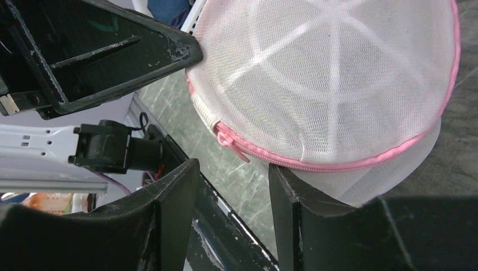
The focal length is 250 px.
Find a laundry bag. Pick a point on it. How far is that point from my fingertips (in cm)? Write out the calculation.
Where the fingertips would meet: pixel (233, 165), depth: about 14.9 cm
Laundry bag: pixel (321, 81), depth: about 12.0 cm
Ahead = object depth - fingertip depth = 12.0 - 14.9 = -2.9 cm
Right of the fingertips: about 4.4 cm
Down from the fingertips: about -4.5 cm
Distance = sqrt(ahead^2 + right^2 + down^2) = sqrt((-2.9)^2 + 4.4^2 + (-4.5)^2) = 6.9 cm
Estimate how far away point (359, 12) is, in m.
0.121
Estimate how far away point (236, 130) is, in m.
0.129
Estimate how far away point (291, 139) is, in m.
0.124
